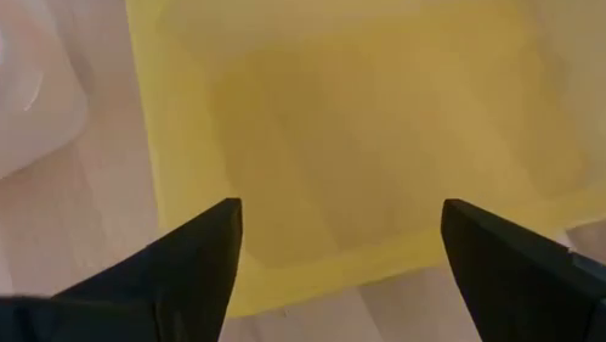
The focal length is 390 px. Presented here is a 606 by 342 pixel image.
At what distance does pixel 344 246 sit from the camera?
0.597 feet

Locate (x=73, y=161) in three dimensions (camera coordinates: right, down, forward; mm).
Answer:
(-116, -5, 194)

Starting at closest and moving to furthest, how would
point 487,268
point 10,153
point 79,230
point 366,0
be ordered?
point 487,268, point 10,153, point 79,230, point 366,0

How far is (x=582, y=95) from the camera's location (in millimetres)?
193

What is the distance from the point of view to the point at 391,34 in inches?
8.00

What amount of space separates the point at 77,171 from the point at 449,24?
20.7 centimetres

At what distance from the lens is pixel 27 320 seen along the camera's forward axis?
0.04 metres

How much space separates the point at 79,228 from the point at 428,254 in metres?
0.17

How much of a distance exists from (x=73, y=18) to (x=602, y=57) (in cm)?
28.4

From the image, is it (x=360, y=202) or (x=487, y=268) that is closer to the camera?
(x=487, y=268)

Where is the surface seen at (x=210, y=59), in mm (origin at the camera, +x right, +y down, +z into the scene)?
(-49, -59, 204)

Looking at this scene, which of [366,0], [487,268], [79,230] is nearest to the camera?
[487,268]

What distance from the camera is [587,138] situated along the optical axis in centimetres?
18.8

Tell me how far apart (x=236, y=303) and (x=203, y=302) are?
0.331 ft

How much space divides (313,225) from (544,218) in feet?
0.35

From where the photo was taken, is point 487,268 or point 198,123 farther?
point 198,123

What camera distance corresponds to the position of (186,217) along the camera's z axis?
18.7 centimetres

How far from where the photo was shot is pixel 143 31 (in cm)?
20.8

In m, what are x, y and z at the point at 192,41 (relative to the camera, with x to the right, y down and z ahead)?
(-0.060, -0.069, 0.206)

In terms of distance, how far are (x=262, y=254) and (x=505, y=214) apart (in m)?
0.12

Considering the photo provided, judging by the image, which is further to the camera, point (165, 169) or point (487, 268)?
point (165, 169)

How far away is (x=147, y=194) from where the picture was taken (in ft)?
0.62

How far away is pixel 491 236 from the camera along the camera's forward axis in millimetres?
80
